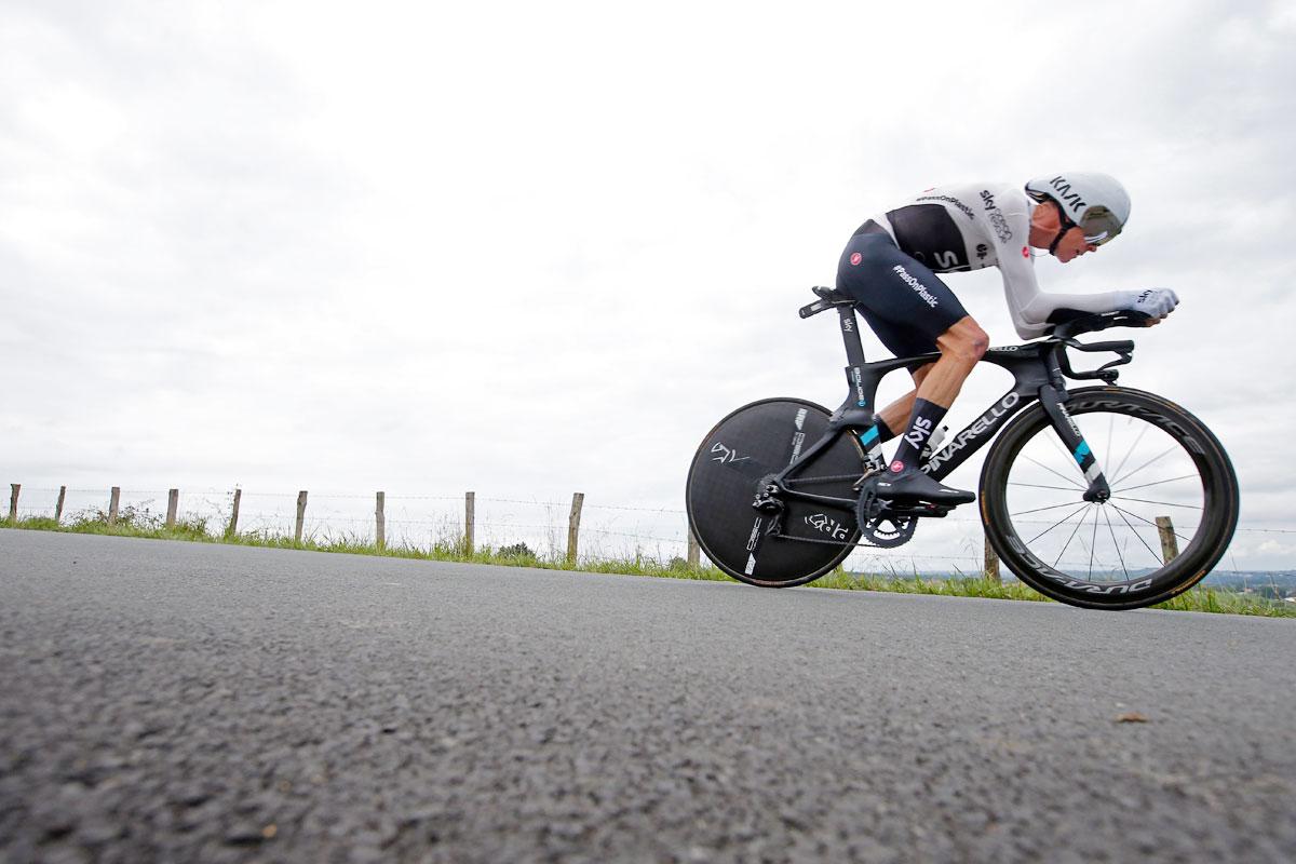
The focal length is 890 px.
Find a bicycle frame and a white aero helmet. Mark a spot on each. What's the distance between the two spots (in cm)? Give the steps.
Bicycle frame: at (981, 430), depth ≈ 267.5 cm
White aero helmet: at (1084, 202), depth ≈ 259.6 cm
Difference across the image ≈ 71.9 cm
Depth difference = 267.5 − 259.6 = 7.9 cm
Distance = √(difference across the image² + depth difference²) = √(71.9² + 7.9²) = 72.3 cm
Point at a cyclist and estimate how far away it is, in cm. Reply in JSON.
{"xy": [939, 313], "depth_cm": 270.7}
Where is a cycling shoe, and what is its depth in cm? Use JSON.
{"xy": [919, 488], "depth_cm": 260.3}
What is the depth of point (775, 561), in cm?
309.3
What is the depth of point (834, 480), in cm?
298.2
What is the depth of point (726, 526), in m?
3.16
